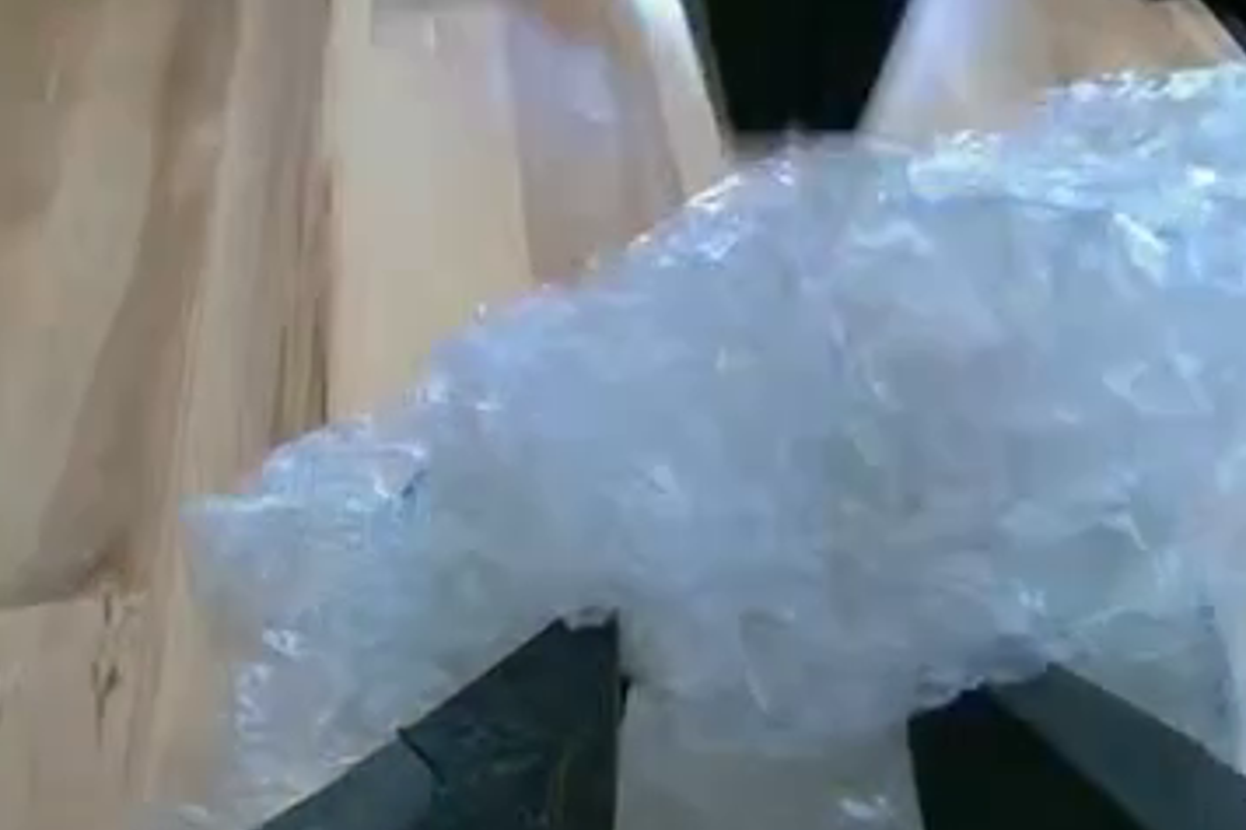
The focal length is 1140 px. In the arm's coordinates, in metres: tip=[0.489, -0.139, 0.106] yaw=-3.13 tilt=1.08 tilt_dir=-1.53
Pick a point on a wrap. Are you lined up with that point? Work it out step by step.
Wrap: pixel (936, 453)
Spot straight below the gripper: (769, 658)
Error right in the picture ~ 0.013 m
Error up in the picture ~ 0.004 m
Picture right, in the arm's axes = (cos(yaw), sin(yaw)) = (cos(-3.13), sin(-3.13)) = (-1.000, -0.012)
Picture up, in the arm's axes = (-sin(yaw), cos(yaw)) = (0.012, -1.000)
Move = error right * picture right + error up * picture up = 0.013 * (-1.000, -0.012) + 0.004 * (0.012, -1.000) = (-0.013, -0.004) m
Goal = tip + move = (0.489, -0.139) + (-0.013, -0.004) = (0.476, -0.143) m
Length of the move = sqrt((-0.013)**2 + (-0.004)**2) = 0.014 m
Lined up (within 0.02 m)? 0.014 < 0.02, so yes
